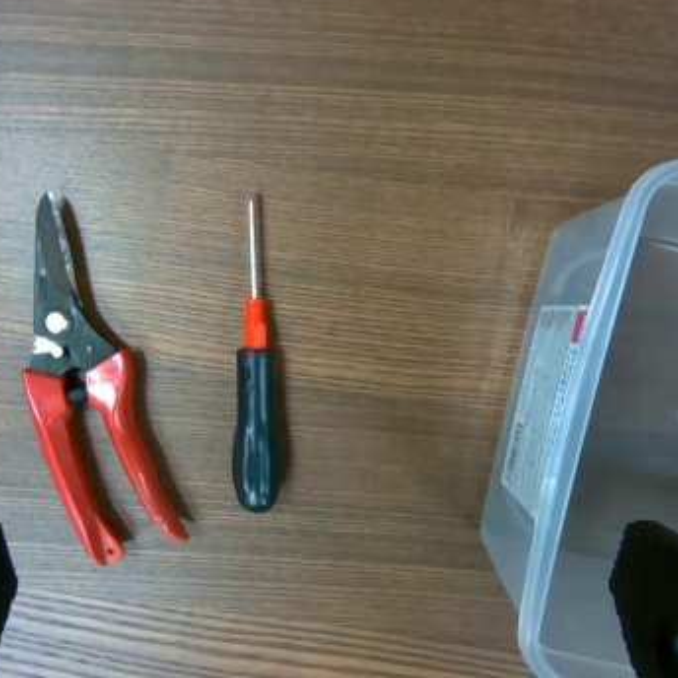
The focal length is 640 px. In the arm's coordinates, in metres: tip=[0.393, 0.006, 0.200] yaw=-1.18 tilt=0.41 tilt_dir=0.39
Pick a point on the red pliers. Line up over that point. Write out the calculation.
Red pliers: pixel (83, 369)
Where the gripper would land: (316, 375)
Gap right in the image ≈ -0.107 m
Gap up in the image ≈ 0.004 m
Image right, in the arm's axes = (cos(yaw), sin(yaw)) = (cos(-1.18), sin(-1.18)) = (0.381, -0.925)
Image up, in the arm's axes = (-sin(yaw), cos(yaw)) = (0.925, 0.381)
Move = gap right × image right + gap up × image up = -0.107 × (0.381, -0.925) + 0.004 × (0.925, 0.381) = (-0.037, 0.100) m
Goal = tip + move = (0.393, 0.006) + (-0.037, 0.100) = (0.356, 0.106) m
Length of the move = √((-0.037)² + 0.100²) = 0.107 m
Already lined up (within 0.02 m)? 0.107 ≥ 0.02, so no
